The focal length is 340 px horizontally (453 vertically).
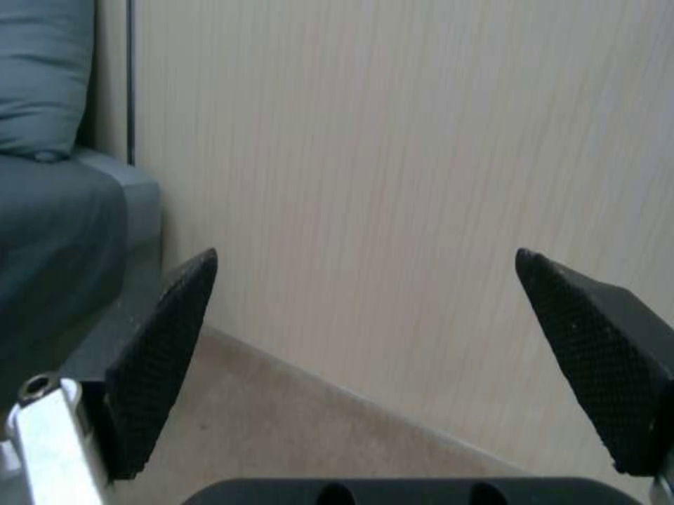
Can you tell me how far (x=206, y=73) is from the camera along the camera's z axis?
0.744 metres

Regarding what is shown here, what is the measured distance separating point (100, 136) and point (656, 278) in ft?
3.949

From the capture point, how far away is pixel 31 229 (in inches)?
22.09

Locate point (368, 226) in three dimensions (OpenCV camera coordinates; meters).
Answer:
(0.062, -0.041, 0.699)

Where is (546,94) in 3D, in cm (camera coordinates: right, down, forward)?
(33.0, -18.9, 54.2)

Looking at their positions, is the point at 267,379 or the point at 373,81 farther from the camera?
the point at 267,379

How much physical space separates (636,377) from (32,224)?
753 mm

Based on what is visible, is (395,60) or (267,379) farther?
(267,379)

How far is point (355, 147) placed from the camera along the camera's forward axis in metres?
0.670

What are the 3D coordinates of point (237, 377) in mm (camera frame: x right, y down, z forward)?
(-246, 228, 836)

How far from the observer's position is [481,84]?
22.45 inches

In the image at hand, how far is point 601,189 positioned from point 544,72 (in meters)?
0.168

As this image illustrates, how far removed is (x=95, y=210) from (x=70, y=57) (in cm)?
29.3

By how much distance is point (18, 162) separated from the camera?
67.5cm

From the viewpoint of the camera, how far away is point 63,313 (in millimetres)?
640

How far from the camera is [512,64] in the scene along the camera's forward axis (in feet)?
1.799

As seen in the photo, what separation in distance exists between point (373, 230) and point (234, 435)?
42.8 centimetres

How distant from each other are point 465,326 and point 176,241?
2.358 ft

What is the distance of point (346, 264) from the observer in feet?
2.417

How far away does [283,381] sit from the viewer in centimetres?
86.4

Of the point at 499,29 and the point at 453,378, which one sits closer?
the point at 499,29
